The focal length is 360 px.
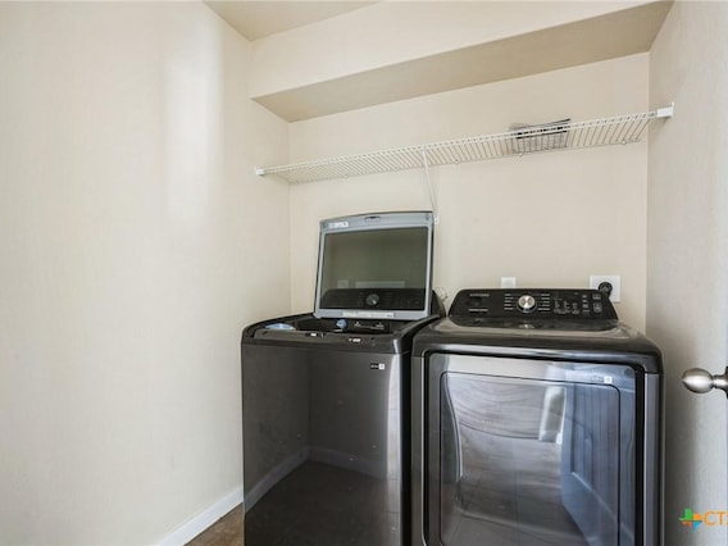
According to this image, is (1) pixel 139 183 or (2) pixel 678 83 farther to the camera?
(1) pixel 139 183

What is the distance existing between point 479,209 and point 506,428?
111 cm

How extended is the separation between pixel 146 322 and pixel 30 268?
0.42 metres

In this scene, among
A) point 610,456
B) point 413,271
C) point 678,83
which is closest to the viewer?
point 610,456

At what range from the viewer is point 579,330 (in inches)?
46.3

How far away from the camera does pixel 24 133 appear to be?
1.17 metres

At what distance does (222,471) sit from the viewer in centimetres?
181

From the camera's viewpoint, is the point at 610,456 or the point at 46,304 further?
the point at 46,304

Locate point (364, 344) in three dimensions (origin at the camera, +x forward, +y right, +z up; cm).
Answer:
(130, 1, -25)

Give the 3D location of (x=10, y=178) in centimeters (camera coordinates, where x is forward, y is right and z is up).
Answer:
(114, -106, 28)

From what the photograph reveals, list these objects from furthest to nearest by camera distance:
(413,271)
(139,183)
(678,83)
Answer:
(413,271) > (139,183) > (678,83)

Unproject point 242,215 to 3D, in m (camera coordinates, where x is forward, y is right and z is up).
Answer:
(1.96, -0.64, 0.31)

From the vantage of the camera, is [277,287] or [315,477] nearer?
[315,477]

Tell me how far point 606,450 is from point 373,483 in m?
0.75

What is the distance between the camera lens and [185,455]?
163 centimetres

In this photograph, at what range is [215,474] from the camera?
1781mm

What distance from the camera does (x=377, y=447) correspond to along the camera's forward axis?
1.28 metres

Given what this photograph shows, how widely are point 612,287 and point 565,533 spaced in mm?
1039

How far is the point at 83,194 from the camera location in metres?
1.30

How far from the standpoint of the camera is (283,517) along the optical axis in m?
1.46

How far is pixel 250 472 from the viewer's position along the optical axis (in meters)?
1.54

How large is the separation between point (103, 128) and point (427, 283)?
1.41m

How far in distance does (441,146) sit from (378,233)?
0.52m
